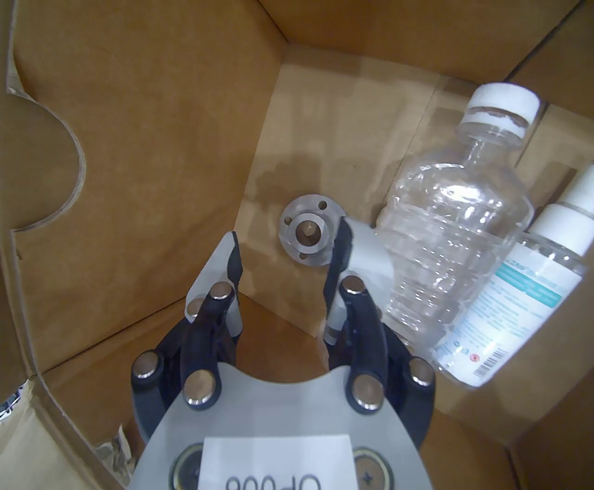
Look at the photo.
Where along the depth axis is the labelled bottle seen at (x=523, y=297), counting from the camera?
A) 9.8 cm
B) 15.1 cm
A)
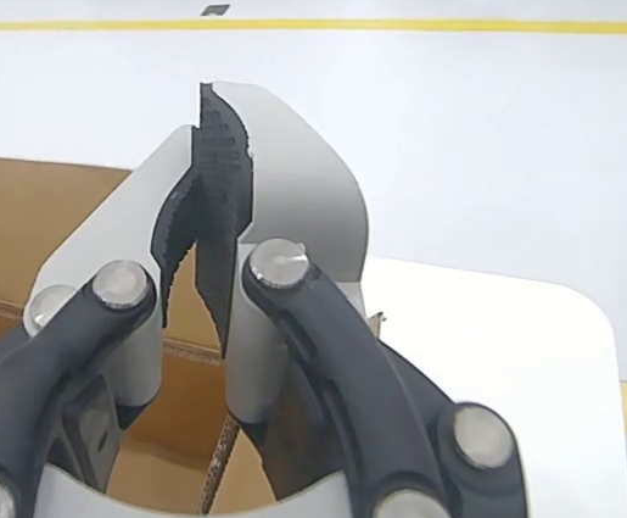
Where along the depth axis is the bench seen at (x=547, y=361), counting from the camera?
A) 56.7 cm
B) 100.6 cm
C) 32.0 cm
A)
